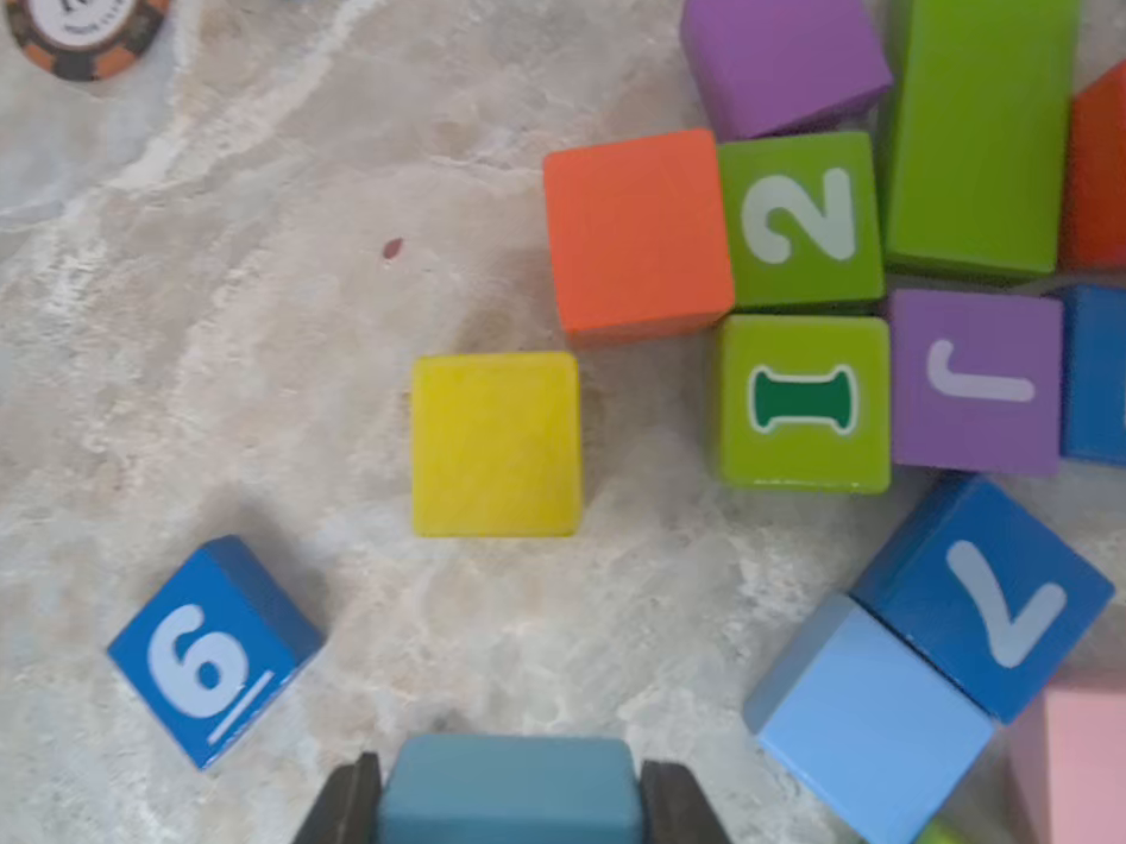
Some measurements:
The physical width of the yellow cube at (492, 408) comes out to 30 mm.
